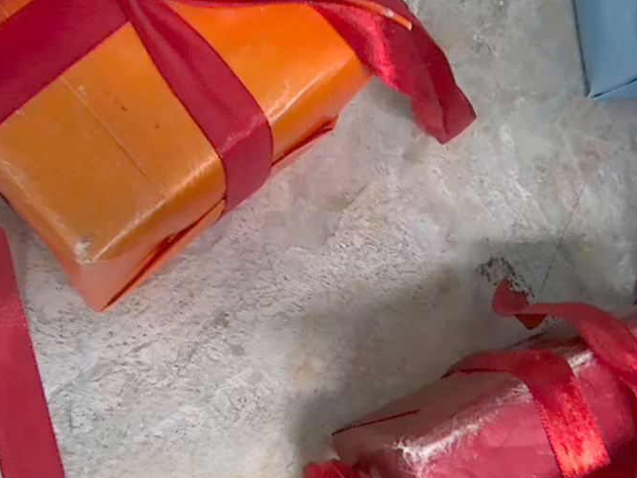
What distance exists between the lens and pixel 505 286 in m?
0.299

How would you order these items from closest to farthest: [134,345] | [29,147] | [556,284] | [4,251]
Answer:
1. [29,147]
2. [4,251]
3. [134,345]
4. [556,284]

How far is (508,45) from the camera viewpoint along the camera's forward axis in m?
0.331

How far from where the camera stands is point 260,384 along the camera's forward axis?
268 mm

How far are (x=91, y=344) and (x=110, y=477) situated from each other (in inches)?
1.89

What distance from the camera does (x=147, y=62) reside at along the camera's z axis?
203mm

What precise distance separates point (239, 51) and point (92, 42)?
0.137ft

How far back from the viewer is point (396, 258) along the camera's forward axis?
0.294 m

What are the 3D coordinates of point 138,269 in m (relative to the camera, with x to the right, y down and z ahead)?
(-0.059, 0.011, 0.226)

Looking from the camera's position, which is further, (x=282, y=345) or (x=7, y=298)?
(x=282, y=345)

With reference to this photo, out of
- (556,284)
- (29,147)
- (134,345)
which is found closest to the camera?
(29,147)

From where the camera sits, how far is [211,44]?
0.685 ft

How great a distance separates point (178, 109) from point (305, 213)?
9.8 cm

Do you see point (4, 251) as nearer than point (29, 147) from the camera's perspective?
No

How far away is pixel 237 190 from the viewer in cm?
22.6

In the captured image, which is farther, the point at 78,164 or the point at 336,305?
the point at 336,305

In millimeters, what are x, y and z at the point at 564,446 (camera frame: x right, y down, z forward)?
(86, 68, 209)

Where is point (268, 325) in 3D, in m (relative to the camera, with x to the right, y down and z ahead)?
(-0.020, 0.036, 0.275)

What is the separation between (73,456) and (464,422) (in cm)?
14.7

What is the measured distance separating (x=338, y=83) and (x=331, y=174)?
0.246 ft

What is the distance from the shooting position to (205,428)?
260mm

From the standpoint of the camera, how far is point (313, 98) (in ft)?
0.722

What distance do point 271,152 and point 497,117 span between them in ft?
0.488
